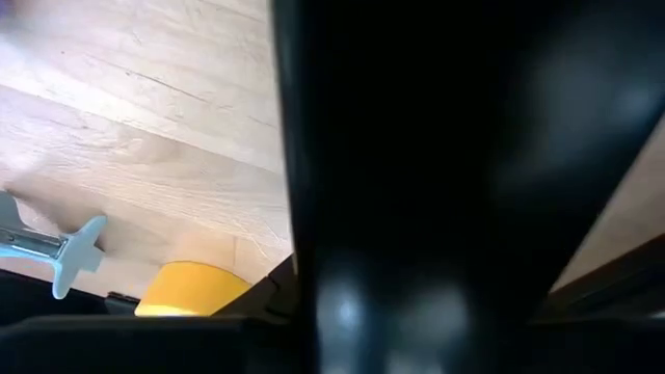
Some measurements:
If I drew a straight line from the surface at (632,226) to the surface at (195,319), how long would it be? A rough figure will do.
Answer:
12 centimeters
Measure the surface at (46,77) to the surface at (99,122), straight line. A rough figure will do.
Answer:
2 centimeters
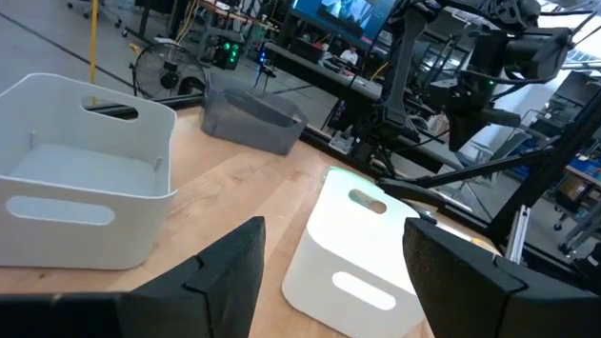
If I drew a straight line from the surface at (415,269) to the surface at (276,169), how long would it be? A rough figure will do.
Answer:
47 centimeters
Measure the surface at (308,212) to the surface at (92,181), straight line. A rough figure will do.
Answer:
28 centimeters
